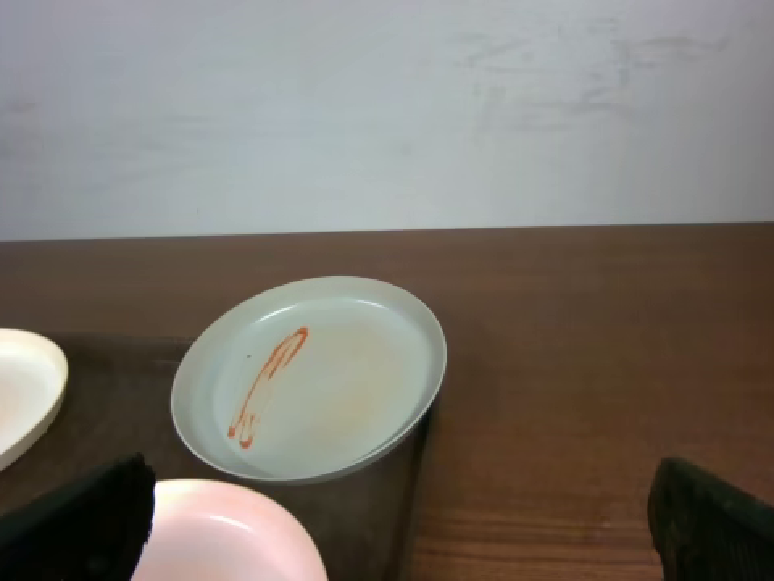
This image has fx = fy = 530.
left/right shift for the white plate at (308, 380): 67 mm left.
the brown tray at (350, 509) target offset from the gripper tips: 27 mm left, 160 mm down, 141 mm forward.
depth at the white plate at (308, 380): 384 mm.
